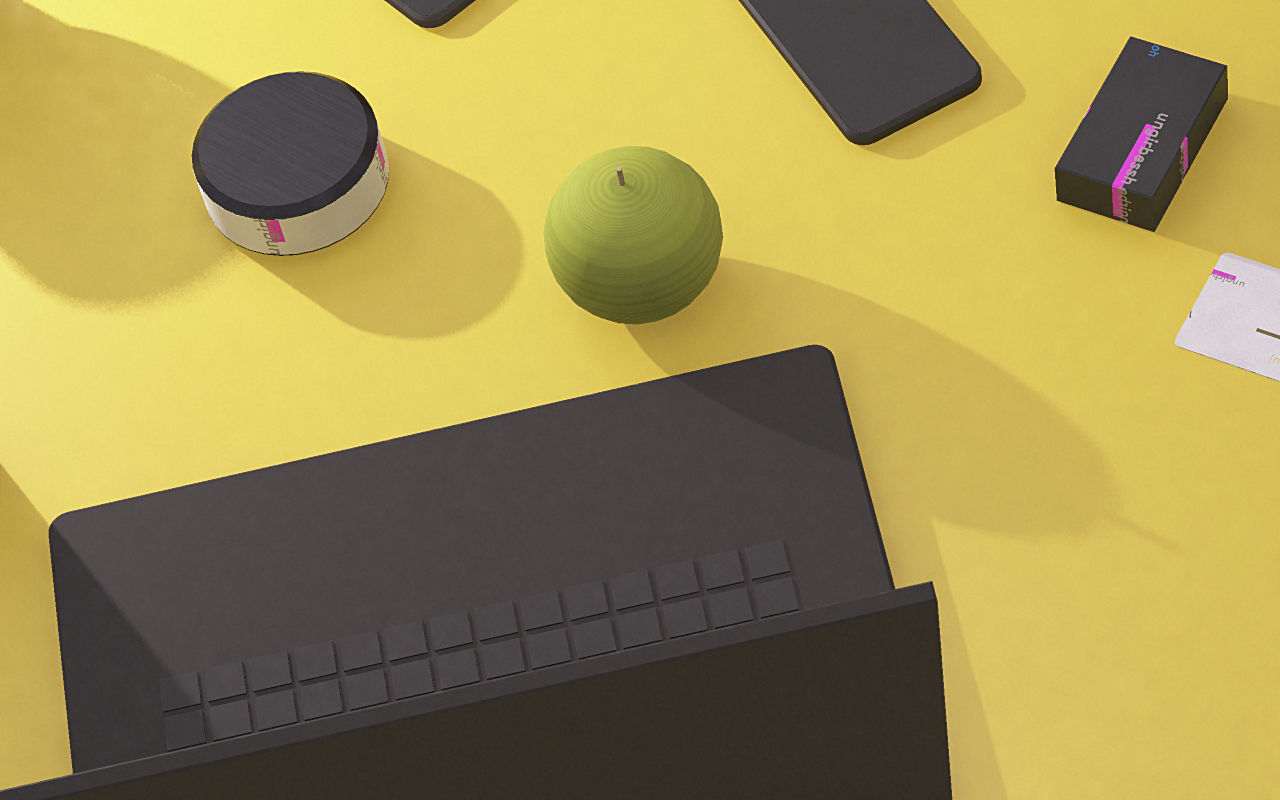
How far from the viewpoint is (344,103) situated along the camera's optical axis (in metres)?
1.691

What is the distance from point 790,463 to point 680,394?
61 millimetres

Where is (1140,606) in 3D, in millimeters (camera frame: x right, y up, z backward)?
(203, -84, -1525)

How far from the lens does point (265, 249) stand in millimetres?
1683

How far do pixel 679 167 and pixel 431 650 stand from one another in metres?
0.236

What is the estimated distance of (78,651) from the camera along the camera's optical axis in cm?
156.6

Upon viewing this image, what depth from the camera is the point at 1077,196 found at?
163.9 cm

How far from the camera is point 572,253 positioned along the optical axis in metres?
1.598

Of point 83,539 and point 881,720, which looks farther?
point 83,539

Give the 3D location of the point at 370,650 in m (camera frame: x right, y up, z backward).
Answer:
(-0.111, -0.103, -1.546)

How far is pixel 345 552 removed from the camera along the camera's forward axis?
157.7 centimetres

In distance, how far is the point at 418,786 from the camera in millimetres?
1340

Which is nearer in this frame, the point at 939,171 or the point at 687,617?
the point at 687,617

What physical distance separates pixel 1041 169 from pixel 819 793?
359 millimetres

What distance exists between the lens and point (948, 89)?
1684mm

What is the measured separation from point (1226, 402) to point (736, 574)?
0.220m

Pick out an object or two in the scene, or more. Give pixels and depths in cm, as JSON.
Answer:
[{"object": "laptop", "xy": [508, 596], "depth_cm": 155.3}]
